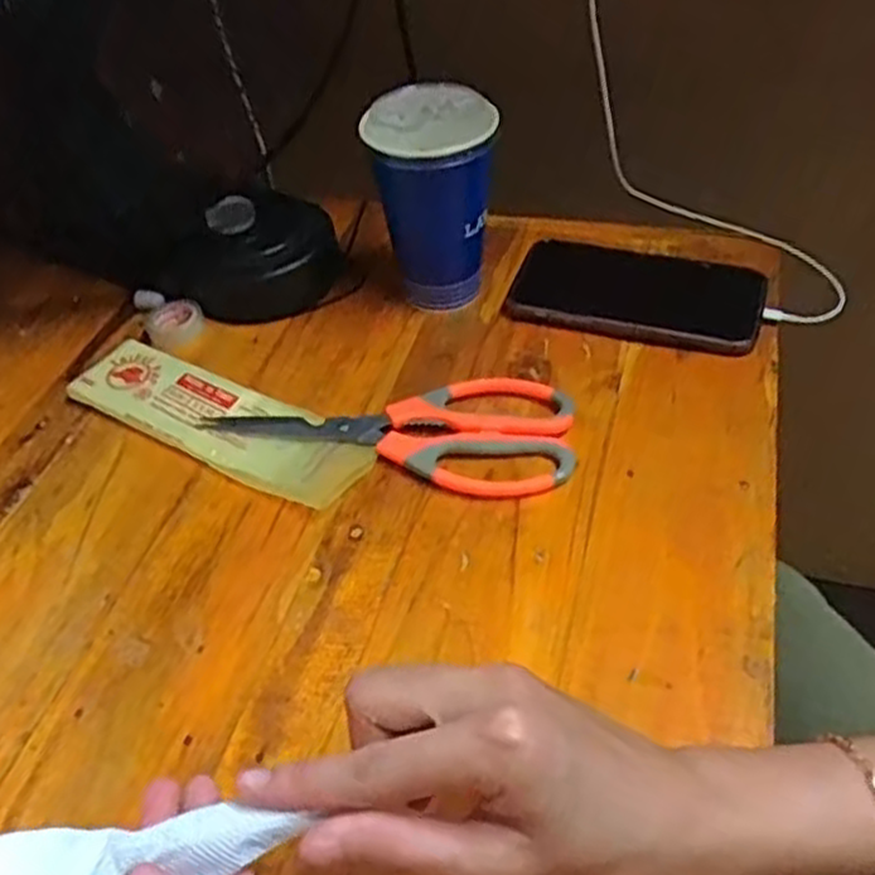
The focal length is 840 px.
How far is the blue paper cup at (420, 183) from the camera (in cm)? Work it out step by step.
Edges: (448, 82), (421, 307)
Physical span across the view ≈ 13.8 cm
Apparent span = sqrt((448 - 421)^2 + (307 - 82)^2) = 227 px
Distance from the camera = focal length * physical span / apparent span = 840 * 13.8 / 227 = 51.1 cm
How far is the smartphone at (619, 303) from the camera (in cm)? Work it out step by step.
Edges: (514, 278), (762, 315)
Physical span across the view ≈ 15.9 cm
Apparent span = sqrt((762 - 514)^2 + (315 - 278)^2) = 251 px
Distance from the camera = focal length * physical span / apparent span = 840 * 15.9 / 251 = 53.2 cm
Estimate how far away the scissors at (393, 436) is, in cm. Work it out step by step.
Edges: (197, 425), (572, 425)
Physical span across the view ≈ 21.0 cm
Apparent span = 572 - 197 = 375 px
Distance from the camera = focal length * physical span / apparent span = 840 * 21.0 / 375 = 47.0 cm
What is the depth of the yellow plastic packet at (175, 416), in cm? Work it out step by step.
Edges: (87, 369), (356, 482)
Physical span across the view ≈ 16.7 cm
Apparent span = sqrt((356 - 87)^2 + (482 - 369)^2) = 292 px
Distance from the camera = focal length * physical span / apparent span = 840 * 16.7 / 292 = 48.0 cm
